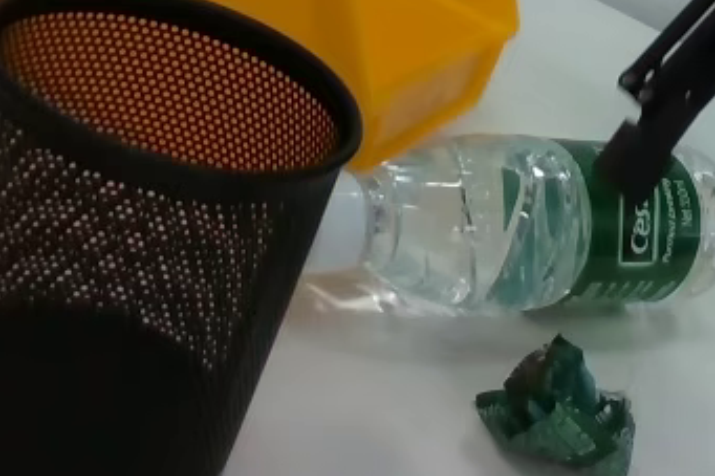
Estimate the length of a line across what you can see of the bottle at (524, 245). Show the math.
Physical span ≈ 5.9 cm
Opposite edges: (524, 137), (524, 309)
Span in the image = 309 - 137 = 172 px
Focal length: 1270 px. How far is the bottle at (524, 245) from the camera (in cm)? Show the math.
Depth = focal length · physical span / span in the image = 1270 · 5.9 / 172 = 43.6 cm
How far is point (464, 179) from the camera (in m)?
0.414
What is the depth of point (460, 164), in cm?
41.8
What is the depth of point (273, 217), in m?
0.267
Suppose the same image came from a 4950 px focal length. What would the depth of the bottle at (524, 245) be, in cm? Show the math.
Depth = focal length · physical span / span in the image = 4950 · 5.9 / 172 = 169.8 cm
